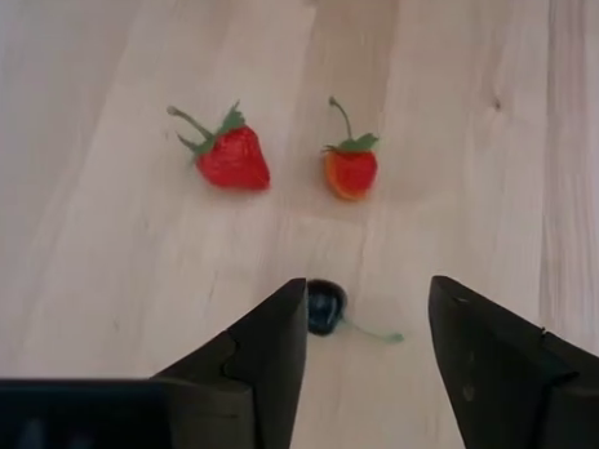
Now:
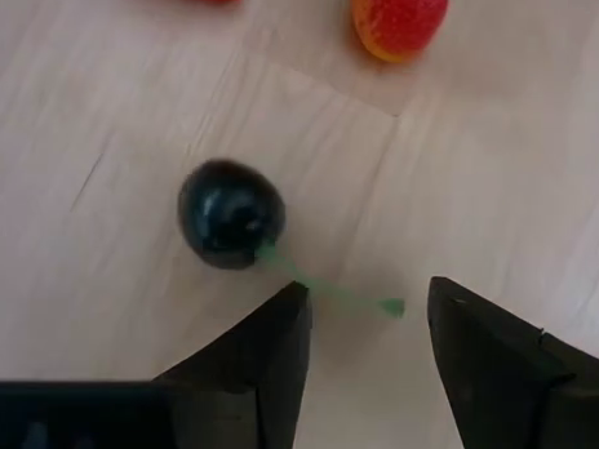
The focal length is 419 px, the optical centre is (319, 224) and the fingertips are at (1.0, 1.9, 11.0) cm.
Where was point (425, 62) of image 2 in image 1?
[374, 192]
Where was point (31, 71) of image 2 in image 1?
[174, 246]
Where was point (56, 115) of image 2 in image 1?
[188, 266]
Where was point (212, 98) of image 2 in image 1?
[264, 238]
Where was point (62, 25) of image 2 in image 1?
[184, 219]
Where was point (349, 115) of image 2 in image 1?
[338, 229]
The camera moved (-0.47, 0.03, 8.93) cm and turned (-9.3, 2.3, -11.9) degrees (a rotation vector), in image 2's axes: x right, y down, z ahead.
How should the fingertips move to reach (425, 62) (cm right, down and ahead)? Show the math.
Match in image 1: (374, 192)
Lens distortion: small
Corrected for the turn = (374, 192) rotated by (9.3, -2.3, 11.9) degrees = (371, 134)
Disparity in y = 134 - 62 = 72 px
Pixels from centre = 134 - 224 = -90 px
Depth = (focal length · move down - pixels from centre · move ahead) / disparity = (419 · 0.03 - (-90) · 8.93) / 72 = (12.57 - (-803.7)) / 72 = 816.27 / 72 = 11.3 cm
Right of the camera = (x - centre x) · depth / focal length = (425 - 319) · 11.3 / 419 = 2.9 cm
Down from the camera = (y - centre y) · depth / focal length = (62 - 224) · 11.3 / 419 = -4.4 cm
From the fingertips = (right, down, depth) - fingertips = (2.9, -4.4, 11.3) - (1.0, 1.9, 11.0) = (1.9, -6.3, 0.3) cm
Between the fingers? no
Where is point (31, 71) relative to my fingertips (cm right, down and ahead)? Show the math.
Match in image 1: (174, 246)
Lens distortion: small
Corrected for the turn = (174, 246) rotated by (9.3, -2.3, 11.9) degrees = (159, 145)
Disparity in x = 159 - 31 = 128 px
Pixels from centre = 159 - 319 = -160 px
Depth = (focal length · move right - pixels from centre · move ahead) / disparity = (419 · (-0.47) - (-160) · 8.93) / 128 = (-196.93 - (-1428.8)) / 128 = 1231.87 / 128 = 9.6 cm
Right of the camera = (x - centre x) · depth / focal length = (31 - 319) · 9.6 / 419 = -6.6 cm
Down from the camera = (y - centre y) · depth / focal length = (71 - 224) · 9.6 / 419 = -3.5 cm
From the fingertips = (right, down, depth) - fingertips = (-6.6, -3.5, 9.6) - (1.0, 1.9, 11.0) = (-7.6, -5.4, -1.4) cm
Between the fingers? no
